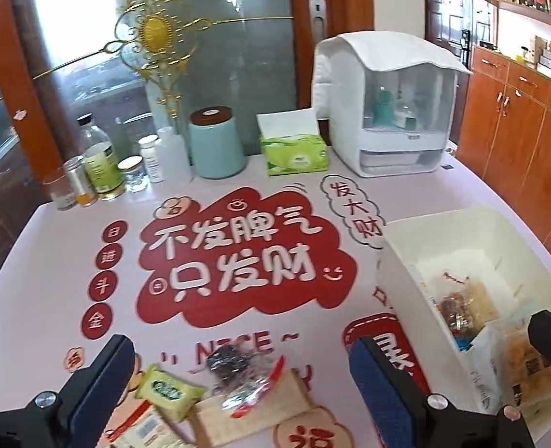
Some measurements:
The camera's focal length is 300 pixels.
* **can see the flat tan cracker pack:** True
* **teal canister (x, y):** (216, 145)
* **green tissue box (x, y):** (294, 154)
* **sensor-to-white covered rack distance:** 51.8 cm
